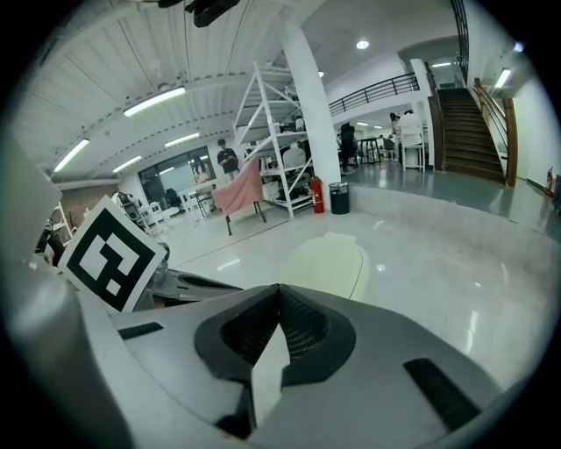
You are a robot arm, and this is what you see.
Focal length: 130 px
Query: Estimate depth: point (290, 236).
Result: About 126.5 cm from the camera.
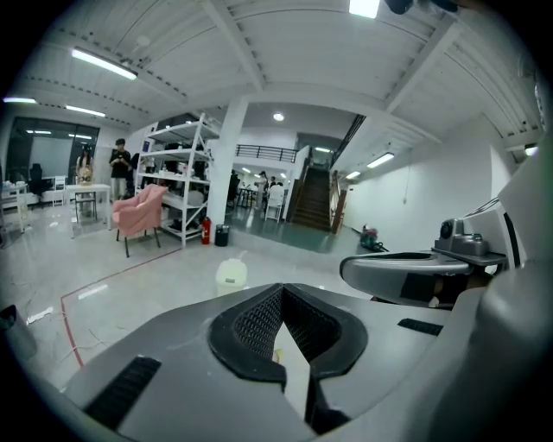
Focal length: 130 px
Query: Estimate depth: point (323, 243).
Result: About 239.7 cm from the camera.
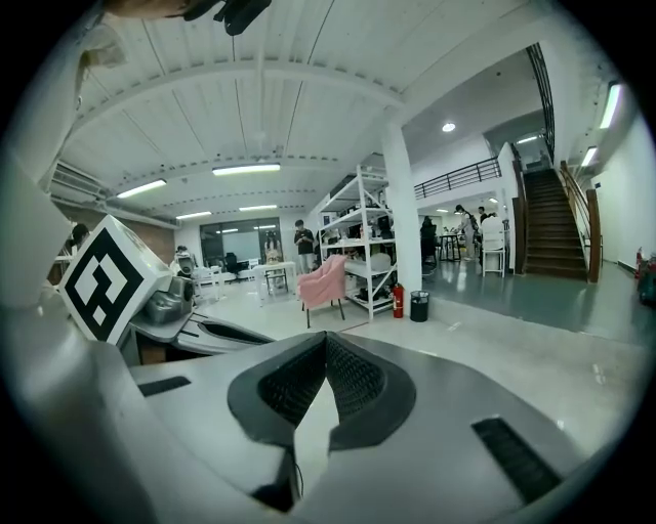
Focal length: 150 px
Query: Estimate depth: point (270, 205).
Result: About 488.9 cm from the camera.
